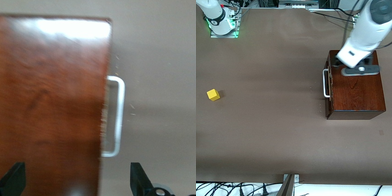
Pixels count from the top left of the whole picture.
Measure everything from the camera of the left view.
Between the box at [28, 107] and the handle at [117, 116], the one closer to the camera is the box.
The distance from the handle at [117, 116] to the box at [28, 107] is twenty-nine centimetres.
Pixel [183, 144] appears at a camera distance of fifty-four centimetres.
